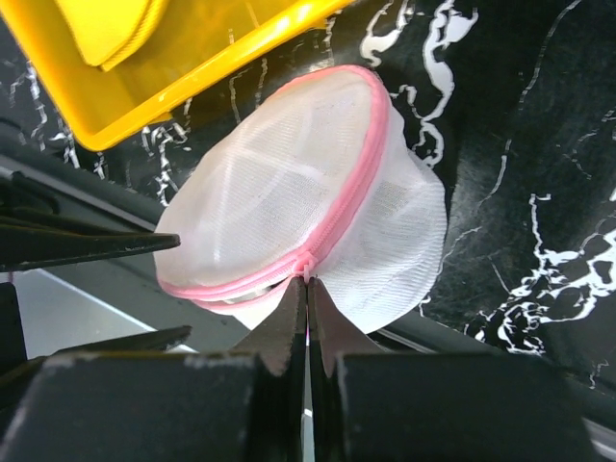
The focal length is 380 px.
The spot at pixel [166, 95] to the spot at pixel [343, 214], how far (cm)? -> The segment joining the spot at pixel [166, 95] and the spot at pixel [343, 214] has a length of 16.4cm.
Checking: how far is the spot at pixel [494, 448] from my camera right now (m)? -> The spot at pixel [494, 448] has a depth from the camera of 0.029m.
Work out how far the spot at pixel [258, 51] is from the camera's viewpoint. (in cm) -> The range from the camera to the spot at pixel [258, 51] is 21.1cm.
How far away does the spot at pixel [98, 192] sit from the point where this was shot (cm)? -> Measured from the camera, the spot at pixel [98, 192] is 39.2cm away.
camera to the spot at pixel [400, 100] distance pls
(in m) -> In camera coordinates, the spot at pixel [400, 100] has a depth of 0.249m.
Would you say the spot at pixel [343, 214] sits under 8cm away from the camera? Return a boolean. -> False
